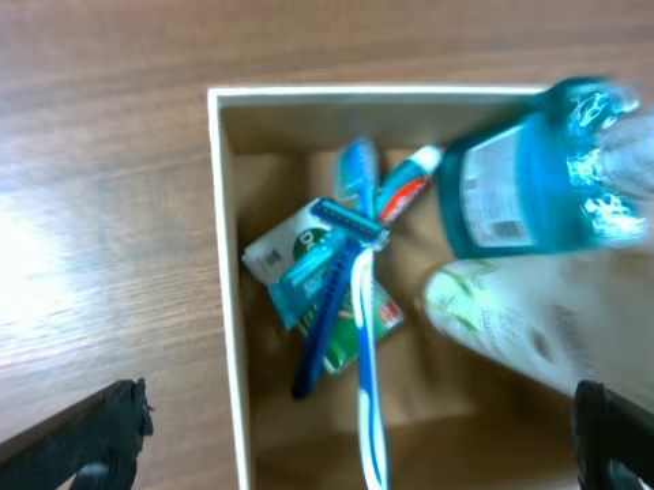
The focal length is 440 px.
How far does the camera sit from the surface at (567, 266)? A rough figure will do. Approx. 0.15 m.
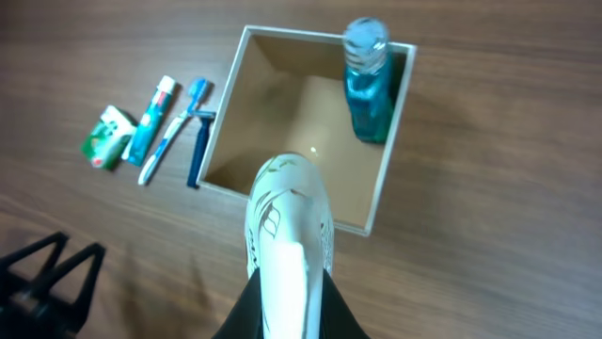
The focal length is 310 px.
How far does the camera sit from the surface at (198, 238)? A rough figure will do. Approx. 0.43 m.
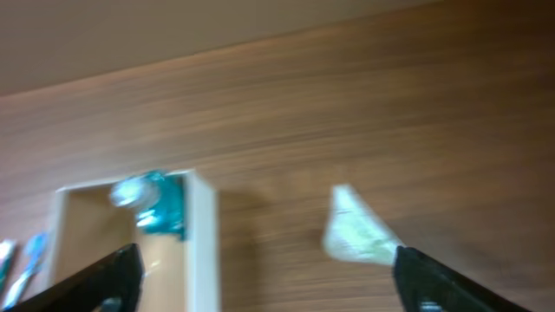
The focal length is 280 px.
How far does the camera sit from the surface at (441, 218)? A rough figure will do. Approx. 0.40 m.
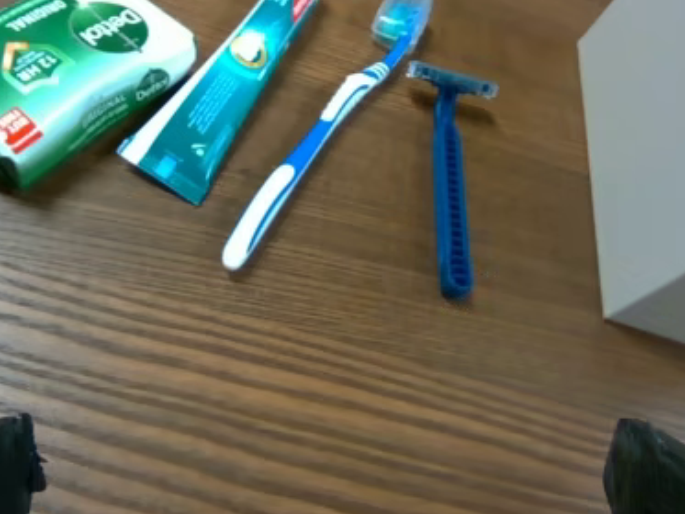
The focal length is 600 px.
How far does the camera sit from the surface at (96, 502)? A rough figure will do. Approx. 0.17 m.
